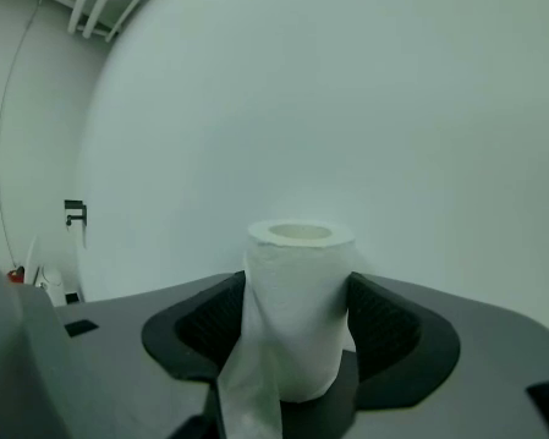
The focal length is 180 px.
| pixel 338,316 depth | 4.0 inches |
| 3D distance between pixel 435,119 and pixel 389,99 | 1.4 inches |
| closest to lens, pixel 259,109 or pixel 435,119 | pixel 435,119 |
| point-to-point distance pixel 259,109–pixel 377,65 | 4.2 inches |
| pixel 377,65 depth from viewpoint | 3.7 inches |
